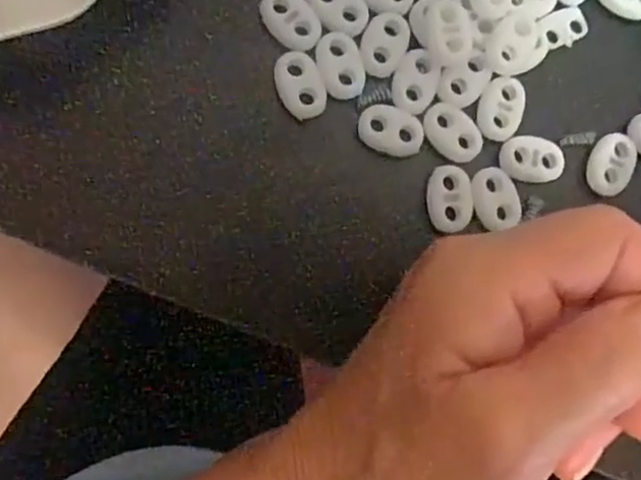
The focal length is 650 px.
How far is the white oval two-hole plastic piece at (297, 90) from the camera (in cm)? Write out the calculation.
Endpoints: (286, 52), (312, 118)
Actual size ≈ 2.3 cm
Apparent size = sqrt((312 - 286)^2 + (118 - 52)^2) = 71 px
Distance from the camera = focal length * actual size / apparent size = 650 * 2.3 / 71 = 21.1 cm
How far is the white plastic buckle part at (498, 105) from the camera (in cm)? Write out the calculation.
Endpoints: (502, 76), (502, 142)
Actual size ≈ 2.3 cm
Apparent size = 142 - 76 = 66 px
Distance from the camera = focal length * actual size / apparent size = 650 * 2.3 / 66 = 22.7 cm
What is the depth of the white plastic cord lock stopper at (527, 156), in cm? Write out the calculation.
Endpoints: (498, 159), (564, 159)
Actual size ≈ 2.3 cm
Apparent size = 564 - 498 = 66 px
Distance from the camera = focal length * actual size / apparent size = 650 * 2.3 / 66 = 22.7 cm
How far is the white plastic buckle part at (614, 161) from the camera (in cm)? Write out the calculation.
Endpoints: (612, 133), (612, 196)
Actual size ≈ 2.3 cm
Apparent size = 196 - 133 = 63 px
Distance from the camera = focal length * actual size / apparent size = 650 * 2.3 / 63 = 23.7 cm
